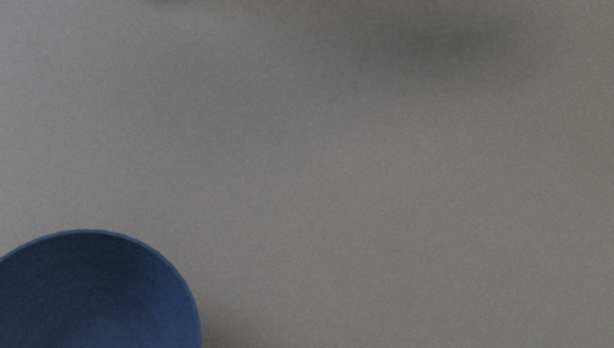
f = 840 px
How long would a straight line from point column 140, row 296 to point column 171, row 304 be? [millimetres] About 33 mm.
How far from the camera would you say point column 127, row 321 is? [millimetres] About 673 mm from the camera.
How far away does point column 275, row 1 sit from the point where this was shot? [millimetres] Maybe 840 mm.
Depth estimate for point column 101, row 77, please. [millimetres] 793 mm, roughly.
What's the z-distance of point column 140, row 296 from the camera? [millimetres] It's 670 mm away.
